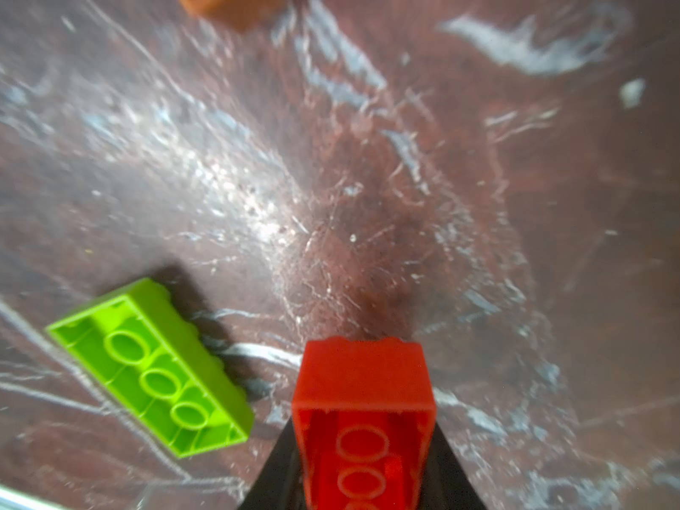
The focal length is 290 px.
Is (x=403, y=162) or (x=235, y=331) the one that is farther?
(x=235, y=331)

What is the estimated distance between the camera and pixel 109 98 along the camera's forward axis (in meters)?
0.08

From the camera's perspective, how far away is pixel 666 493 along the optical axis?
12.7cm

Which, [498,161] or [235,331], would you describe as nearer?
[498,161]

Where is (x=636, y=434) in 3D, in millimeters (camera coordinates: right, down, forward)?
(124, 70, 112)

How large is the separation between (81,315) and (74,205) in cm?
3.0

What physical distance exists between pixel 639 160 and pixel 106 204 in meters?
0.15

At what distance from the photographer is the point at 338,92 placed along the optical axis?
70 mm

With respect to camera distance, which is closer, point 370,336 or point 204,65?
point 204,65

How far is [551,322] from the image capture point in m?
0.09

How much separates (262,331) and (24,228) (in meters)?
0.08

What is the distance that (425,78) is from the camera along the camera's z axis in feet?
0.22

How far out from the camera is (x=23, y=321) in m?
0.11

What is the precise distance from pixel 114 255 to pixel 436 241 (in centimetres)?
10.1

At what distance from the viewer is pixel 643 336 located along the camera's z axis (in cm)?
9.1

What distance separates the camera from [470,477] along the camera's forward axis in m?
0.13

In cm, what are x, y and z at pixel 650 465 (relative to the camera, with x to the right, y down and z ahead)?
(13.9, 8.8, 12.0)

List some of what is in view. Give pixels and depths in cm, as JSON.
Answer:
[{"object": "lime brick", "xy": [152, 366], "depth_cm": 10.1}, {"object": "red brick", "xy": [362, 384], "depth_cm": 6.7}]
